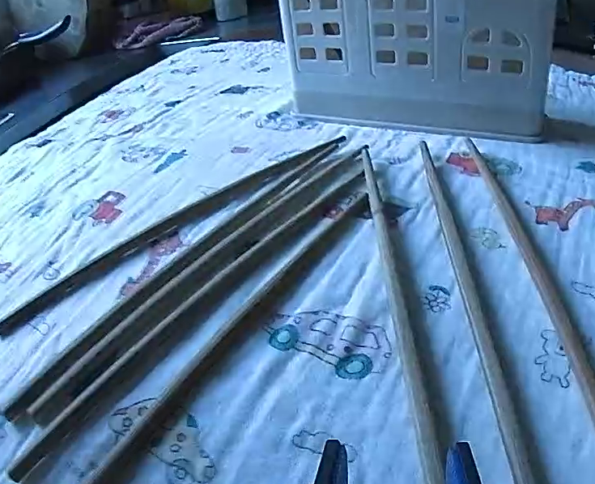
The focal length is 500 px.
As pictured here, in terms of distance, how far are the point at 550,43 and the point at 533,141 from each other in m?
0.07

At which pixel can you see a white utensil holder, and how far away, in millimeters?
(418, 40), 302 millimeters

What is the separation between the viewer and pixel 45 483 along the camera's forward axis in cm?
15.4

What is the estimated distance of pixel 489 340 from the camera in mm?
171

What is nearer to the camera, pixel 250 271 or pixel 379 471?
pixel 379 471

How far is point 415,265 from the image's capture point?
0.21 meters

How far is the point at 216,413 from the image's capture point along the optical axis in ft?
0.55

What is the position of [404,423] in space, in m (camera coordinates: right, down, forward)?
(0.034, 0.059, 0.152)

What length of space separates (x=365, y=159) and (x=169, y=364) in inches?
6.45

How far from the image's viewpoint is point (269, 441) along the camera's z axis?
0.15m

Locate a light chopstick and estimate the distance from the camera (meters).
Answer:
[409,349], 0.174 meters

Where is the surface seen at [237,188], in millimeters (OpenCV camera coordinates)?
(-35, -31, 291)

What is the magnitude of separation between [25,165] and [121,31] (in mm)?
604

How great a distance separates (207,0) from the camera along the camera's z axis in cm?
95.4

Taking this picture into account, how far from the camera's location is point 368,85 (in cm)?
33.7

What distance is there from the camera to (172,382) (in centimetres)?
17.8

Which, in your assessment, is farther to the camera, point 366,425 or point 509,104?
point 509,104

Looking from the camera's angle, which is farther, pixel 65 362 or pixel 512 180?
pixel 512 180

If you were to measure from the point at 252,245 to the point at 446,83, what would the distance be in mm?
172
